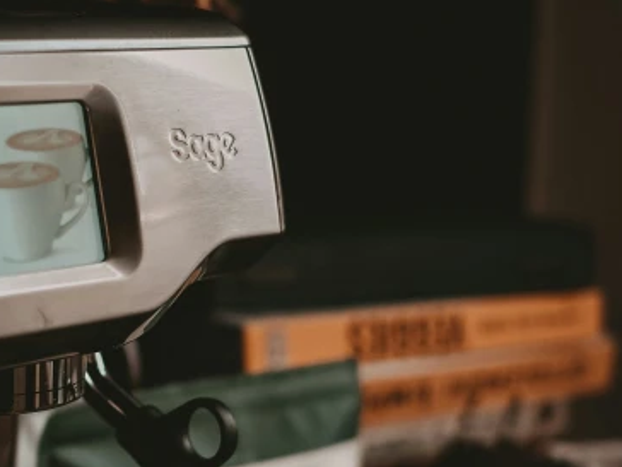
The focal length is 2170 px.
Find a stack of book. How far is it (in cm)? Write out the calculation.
Position in the image: (426, 329)
Edge pixels: (163, 329), (610, 339)
Size in the image = sqrt((610 - 163)^2 + (339 - 329)^2) = 447 px
Physical size: about 25.3 cm
Distance = focal length * physical size / size in the image = 2170 * 25.3 / 447 = 122.8 cm
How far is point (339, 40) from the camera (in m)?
1.477
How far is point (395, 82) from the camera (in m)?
1.509
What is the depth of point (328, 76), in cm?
147.3
